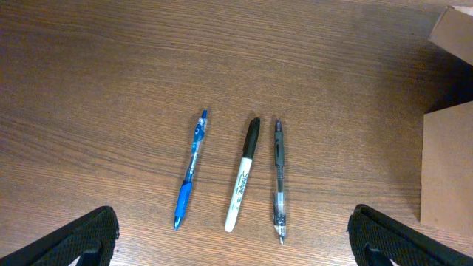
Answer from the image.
Sliding the blue pen at (186, 188) over to the Sharpie marker at (253, 129) would move it in the image in this vertical direction: up.
As seen in the photo, from the blue pen at (186, 188) the gripper is off to the right.
To line up with the Sharpie marker at (253, 129), the gripper should sidestep right.
